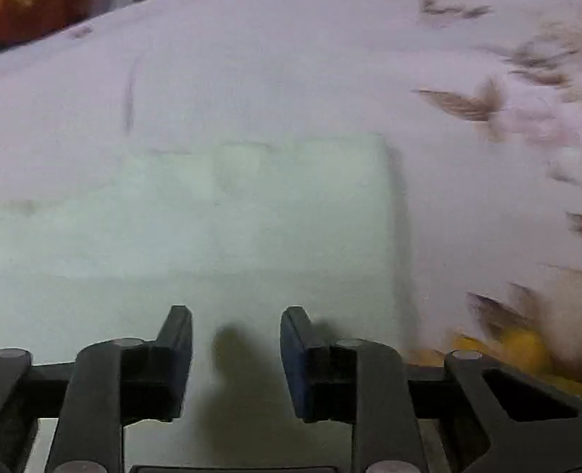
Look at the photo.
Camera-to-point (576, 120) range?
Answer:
Approx. 9.9 in.
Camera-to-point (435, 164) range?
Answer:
Approx. 9.7 in.
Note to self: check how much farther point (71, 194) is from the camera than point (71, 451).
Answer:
Approx. 8.1 in.
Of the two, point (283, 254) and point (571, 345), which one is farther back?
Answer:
Point (283, 254).
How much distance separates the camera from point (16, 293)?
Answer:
Approx. 9.0 in.
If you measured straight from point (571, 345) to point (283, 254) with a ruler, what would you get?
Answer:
Approx. 4.8 in.
